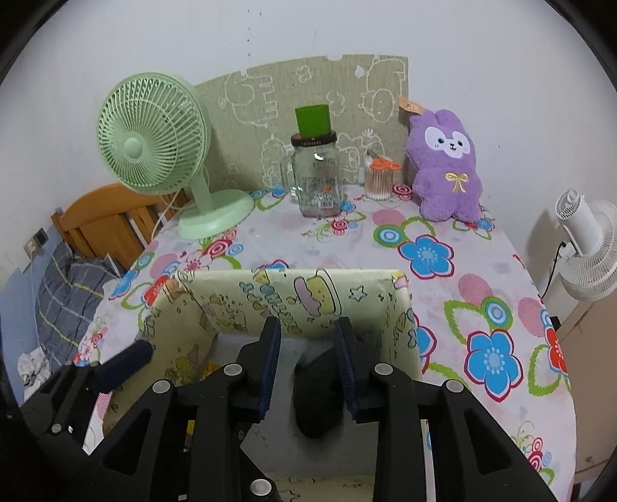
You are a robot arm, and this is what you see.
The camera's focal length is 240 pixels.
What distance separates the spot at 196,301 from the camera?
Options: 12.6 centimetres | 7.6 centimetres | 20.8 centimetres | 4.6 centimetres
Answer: 20.8 centimetres
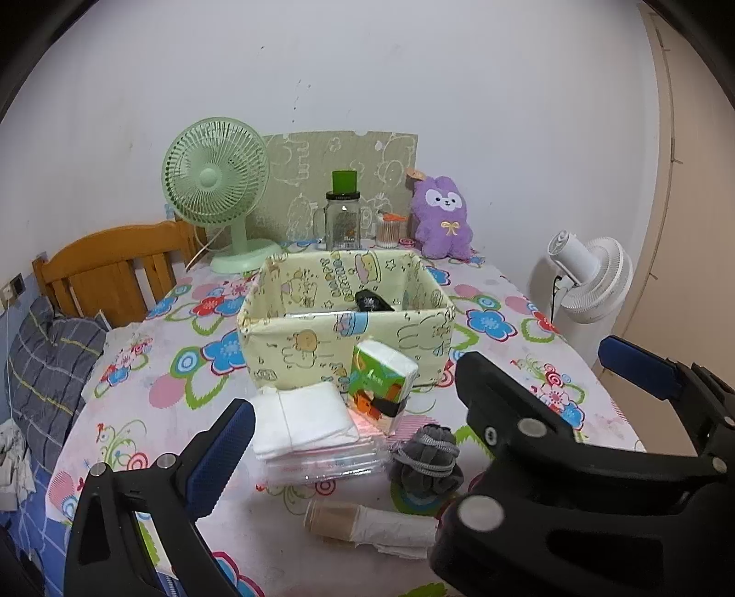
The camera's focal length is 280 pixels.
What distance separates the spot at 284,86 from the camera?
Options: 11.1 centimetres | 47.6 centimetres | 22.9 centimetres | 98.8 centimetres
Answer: 47.6 centimetres
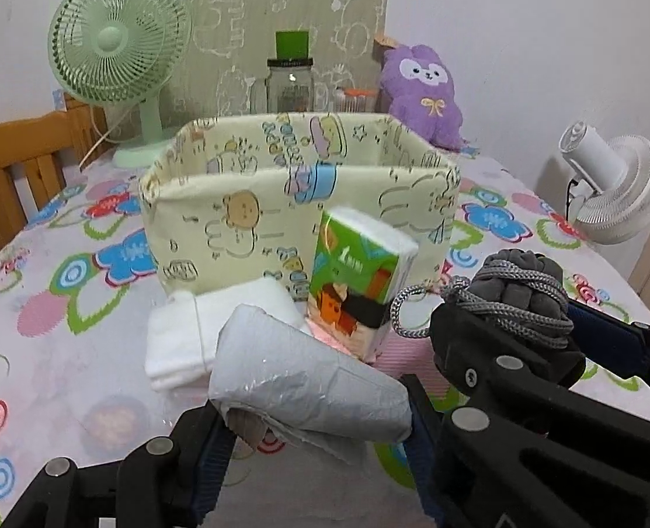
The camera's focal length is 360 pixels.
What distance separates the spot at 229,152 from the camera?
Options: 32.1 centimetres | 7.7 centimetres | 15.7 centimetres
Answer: 32.1 centimetres
